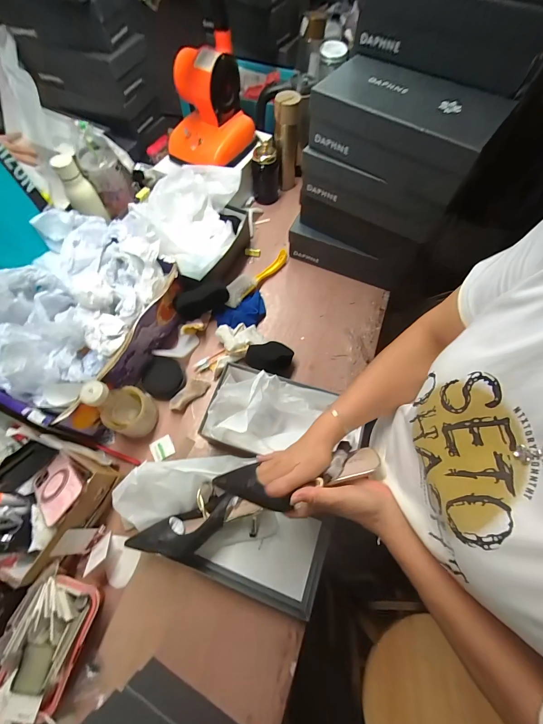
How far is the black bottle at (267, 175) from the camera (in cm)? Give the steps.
Endpoints: (265, 140), (265, 205)
Actual span ≈ 19.2 cm
Apparent span = 205 - 140 = 65 px
Focal length ≈ 300 px
Depth = focal length * actual span / apparent span = 300 * 19.2 / 65 = 88.6 cm
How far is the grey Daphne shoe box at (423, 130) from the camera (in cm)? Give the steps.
Endpoints: (309, 100), (480, 151)
Actual span ≈ 31.4 cm
Apparent span = sqrt((480 - 309)^2 + (151 - 100)^2) = 178 px
Depth = focal length * actual span / apparent span = 300 * 31.4 / 178 = 52.9 cm
